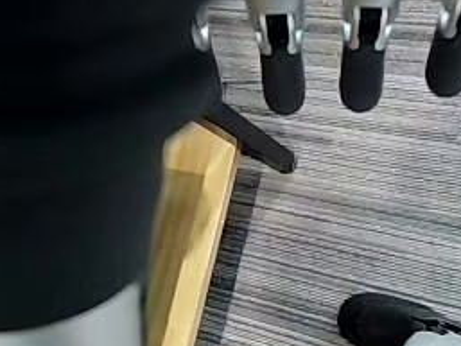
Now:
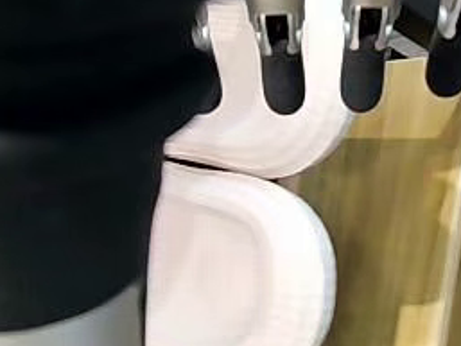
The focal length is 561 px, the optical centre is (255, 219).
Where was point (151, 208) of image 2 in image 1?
on the gripper
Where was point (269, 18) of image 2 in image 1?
on the gripper
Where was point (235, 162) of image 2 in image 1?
out of view
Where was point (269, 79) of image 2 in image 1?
on the gripper
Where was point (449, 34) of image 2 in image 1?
on the gripper
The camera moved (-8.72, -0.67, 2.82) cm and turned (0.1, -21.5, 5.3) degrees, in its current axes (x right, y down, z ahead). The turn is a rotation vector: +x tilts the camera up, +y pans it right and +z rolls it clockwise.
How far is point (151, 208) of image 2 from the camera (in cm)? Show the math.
Same point in image 1: it moves with the camera, so can't triangulate
Estimated depth ≈ 6.5 cm
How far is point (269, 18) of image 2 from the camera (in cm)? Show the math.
Same point in image 1: it moves with the camera, so can't triangulate
Estimated depth ≈ 14.2 cm
